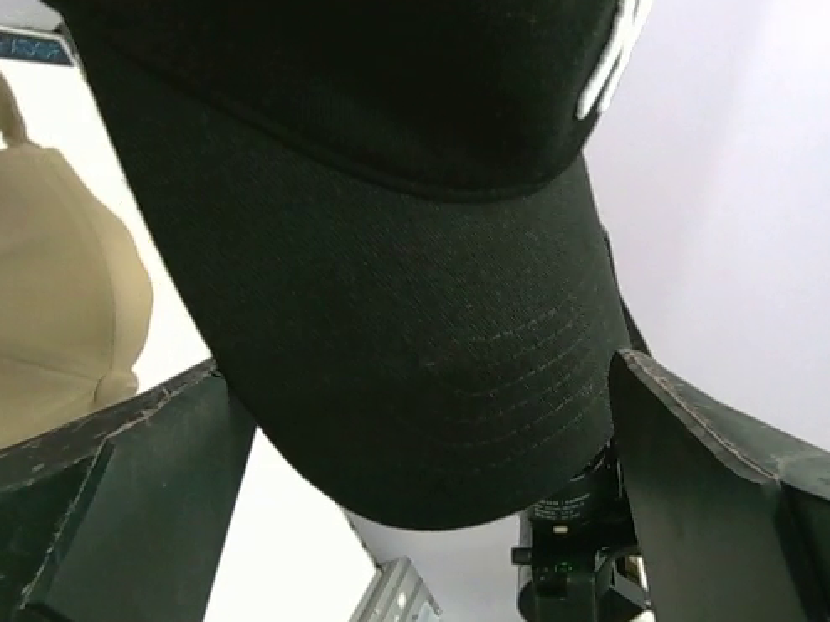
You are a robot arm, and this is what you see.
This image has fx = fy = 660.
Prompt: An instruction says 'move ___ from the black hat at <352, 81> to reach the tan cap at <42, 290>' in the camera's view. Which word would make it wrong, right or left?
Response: right

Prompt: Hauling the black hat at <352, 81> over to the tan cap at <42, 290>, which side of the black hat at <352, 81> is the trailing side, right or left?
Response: right

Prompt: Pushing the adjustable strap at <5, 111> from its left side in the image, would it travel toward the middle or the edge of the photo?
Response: the middle

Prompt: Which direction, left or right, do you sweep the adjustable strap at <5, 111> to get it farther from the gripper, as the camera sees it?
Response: left

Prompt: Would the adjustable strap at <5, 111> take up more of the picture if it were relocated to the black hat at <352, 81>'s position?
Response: yes

